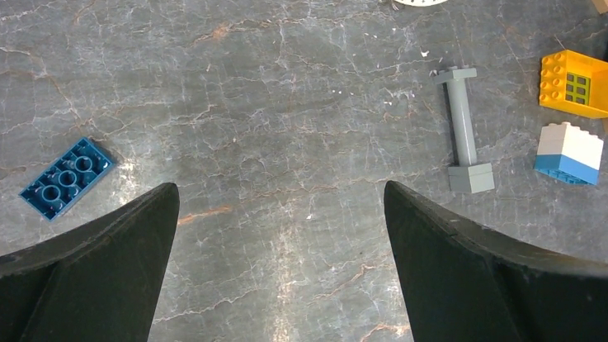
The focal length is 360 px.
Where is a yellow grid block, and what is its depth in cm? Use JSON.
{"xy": [581, 83], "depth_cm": 44.7}
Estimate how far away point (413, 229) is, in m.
0.114
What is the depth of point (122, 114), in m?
0.314
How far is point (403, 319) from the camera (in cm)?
38.0
